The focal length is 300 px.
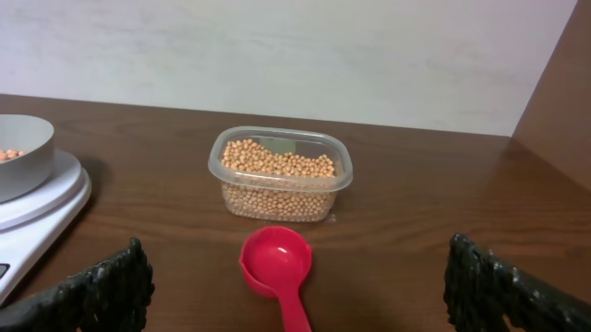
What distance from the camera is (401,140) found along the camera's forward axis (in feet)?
1.92

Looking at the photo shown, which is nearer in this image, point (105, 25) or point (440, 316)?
point (440, 316)

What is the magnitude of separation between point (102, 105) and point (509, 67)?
82.2 centimetres

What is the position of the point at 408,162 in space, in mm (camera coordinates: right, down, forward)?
(197, -3, 509)

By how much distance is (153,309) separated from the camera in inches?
9.74

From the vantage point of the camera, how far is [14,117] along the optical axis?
324 mm

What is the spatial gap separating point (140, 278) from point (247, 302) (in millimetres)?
189

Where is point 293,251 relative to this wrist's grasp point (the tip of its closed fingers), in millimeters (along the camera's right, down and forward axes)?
(1, 48, 192)

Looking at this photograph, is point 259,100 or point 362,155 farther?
point 259,100

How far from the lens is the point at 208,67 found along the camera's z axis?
56.4 cm

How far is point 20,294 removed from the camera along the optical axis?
24.7 cm

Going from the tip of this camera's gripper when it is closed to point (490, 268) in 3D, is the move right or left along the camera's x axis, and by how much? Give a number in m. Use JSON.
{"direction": "right", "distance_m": 0.049}

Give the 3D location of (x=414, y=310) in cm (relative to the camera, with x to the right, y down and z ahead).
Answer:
(11.0, 13.2, 26.8)

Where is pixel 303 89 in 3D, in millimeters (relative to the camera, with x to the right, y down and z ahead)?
(22, -149, 599)

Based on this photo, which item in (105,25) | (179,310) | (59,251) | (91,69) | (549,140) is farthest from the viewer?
(549,140)

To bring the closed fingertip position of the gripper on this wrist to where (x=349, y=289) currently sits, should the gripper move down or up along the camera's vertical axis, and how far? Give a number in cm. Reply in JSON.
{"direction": "down", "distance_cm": 8.3}

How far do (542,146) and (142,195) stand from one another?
0.74 metres

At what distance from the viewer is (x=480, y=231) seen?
0.37m

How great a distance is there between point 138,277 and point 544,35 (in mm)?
778

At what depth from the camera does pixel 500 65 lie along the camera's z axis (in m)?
0.60

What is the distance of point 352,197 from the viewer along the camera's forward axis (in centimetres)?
40.6

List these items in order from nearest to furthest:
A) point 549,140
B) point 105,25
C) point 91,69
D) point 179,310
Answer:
point 179,310, point 105,25, point 91,69, point 549,140

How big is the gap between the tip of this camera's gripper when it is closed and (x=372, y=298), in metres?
0.21

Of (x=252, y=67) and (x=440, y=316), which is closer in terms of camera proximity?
(x=440, y=316)

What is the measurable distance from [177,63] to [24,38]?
10.12 inches

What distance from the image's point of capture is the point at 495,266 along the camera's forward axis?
71mm

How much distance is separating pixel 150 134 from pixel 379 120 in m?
0.45
